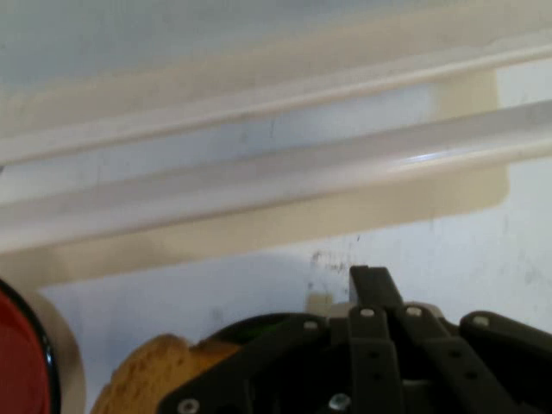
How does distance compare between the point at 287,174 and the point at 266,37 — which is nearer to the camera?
the point at 287,174

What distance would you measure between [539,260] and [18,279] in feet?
1.06

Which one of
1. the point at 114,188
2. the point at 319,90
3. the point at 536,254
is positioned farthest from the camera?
the point at 536,254

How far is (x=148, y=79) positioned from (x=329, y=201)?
0.479 feet

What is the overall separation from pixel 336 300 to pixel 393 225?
5.7cm

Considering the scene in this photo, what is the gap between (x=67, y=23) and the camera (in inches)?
14.28

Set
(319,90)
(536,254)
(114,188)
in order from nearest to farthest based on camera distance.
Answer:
(319,90) < (114,188) < (536,254)

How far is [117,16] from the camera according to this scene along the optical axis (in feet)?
1.18

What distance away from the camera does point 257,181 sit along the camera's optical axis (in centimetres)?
20.9

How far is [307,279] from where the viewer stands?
1.051 ft

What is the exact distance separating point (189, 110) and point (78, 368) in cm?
22.4

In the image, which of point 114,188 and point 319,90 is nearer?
point 319,90

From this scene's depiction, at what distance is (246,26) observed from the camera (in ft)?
1.14

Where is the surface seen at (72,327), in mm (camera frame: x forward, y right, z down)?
(333, -129, 77)

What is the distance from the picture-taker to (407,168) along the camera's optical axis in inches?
7.90

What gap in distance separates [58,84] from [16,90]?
0.097 ft

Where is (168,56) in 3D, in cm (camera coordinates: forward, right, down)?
(35.1, -7.2, -10.0)

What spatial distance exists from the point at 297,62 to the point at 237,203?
16.1cm

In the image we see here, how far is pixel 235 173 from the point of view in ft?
0.70

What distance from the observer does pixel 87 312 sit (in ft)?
1.09

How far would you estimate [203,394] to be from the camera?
0.344 ft

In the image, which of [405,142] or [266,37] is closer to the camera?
[405,142]

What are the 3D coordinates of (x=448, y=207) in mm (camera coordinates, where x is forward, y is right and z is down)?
(317, 104, 1)
